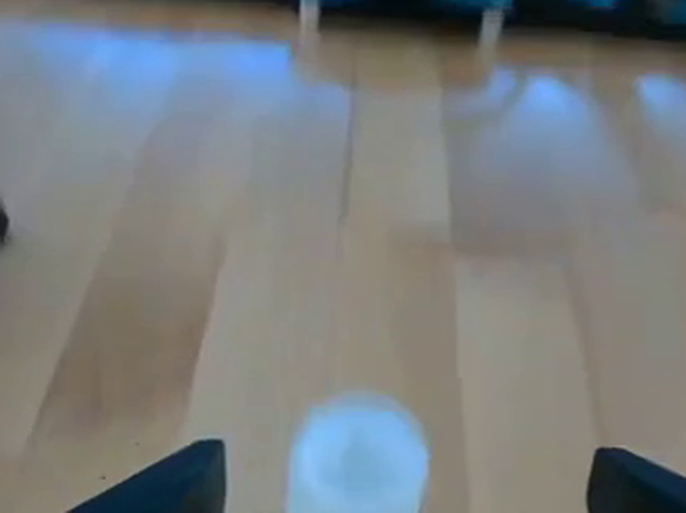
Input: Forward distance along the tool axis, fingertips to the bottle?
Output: The axial distance from the jaws to the bottle is 3.8 centimetres.
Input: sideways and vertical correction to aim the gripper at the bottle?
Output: Before approaching the bottle, the arm must first move 0.9 centimetres left and 2.7 centimetres down.
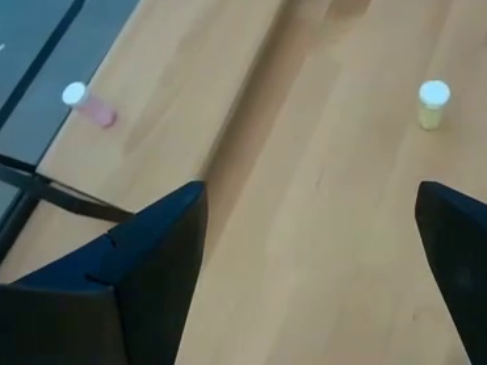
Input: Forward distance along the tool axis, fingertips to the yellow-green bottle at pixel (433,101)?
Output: The axial distance from the jaws to the yellow-green bottle at pixel (433,101) is 28.1 centimetres.
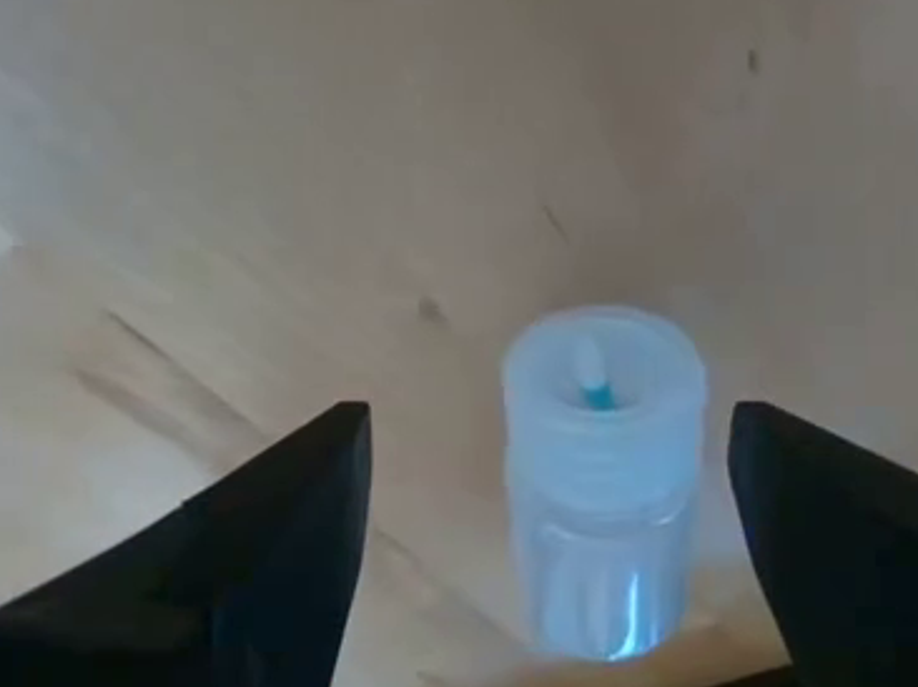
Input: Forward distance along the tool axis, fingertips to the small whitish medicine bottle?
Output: The axial distance from the jaws to the small whitish medicine bottle is 2.2 centimetres.
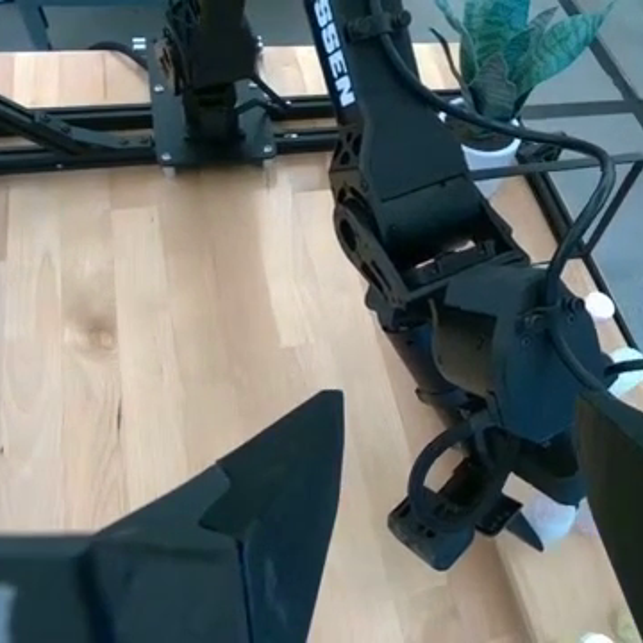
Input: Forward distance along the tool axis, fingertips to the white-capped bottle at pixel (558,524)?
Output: The axial distance from the jaws to the white-capped bottle at pixel (558,524) is 21.2 centimetres.
